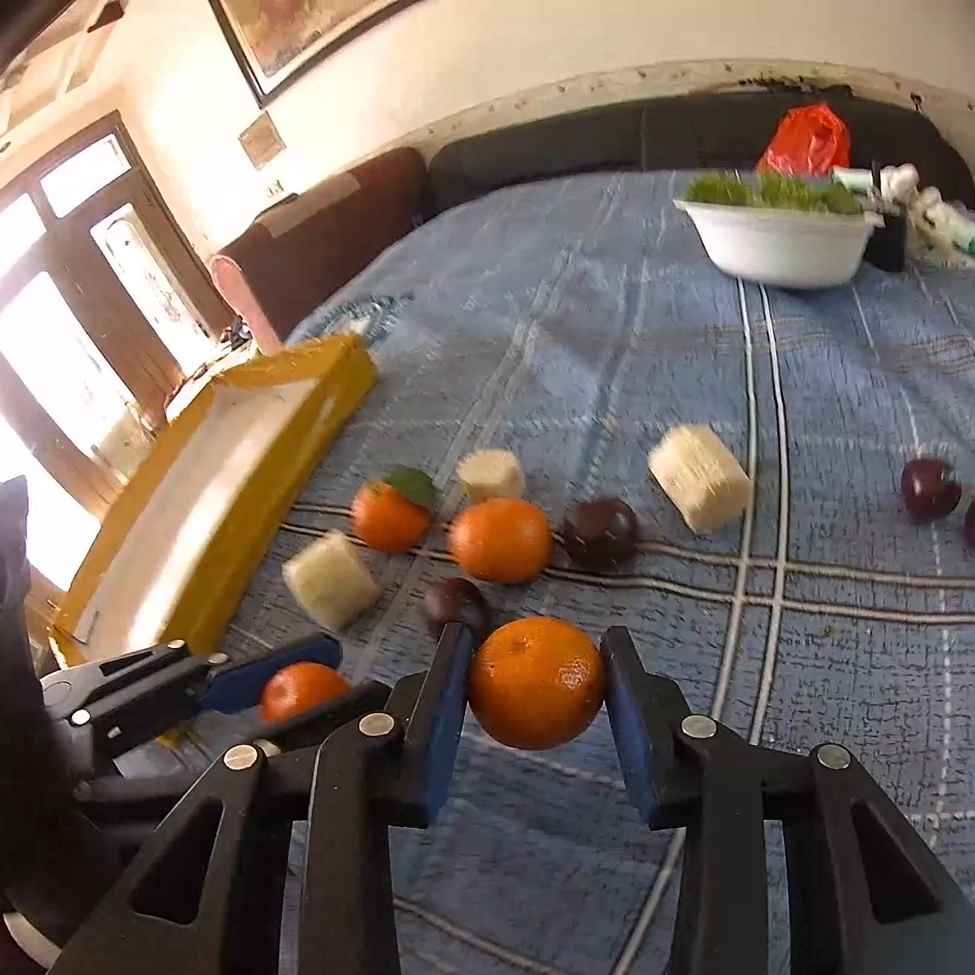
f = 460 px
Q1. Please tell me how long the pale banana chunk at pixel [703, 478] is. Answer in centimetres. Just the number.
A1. 4.3

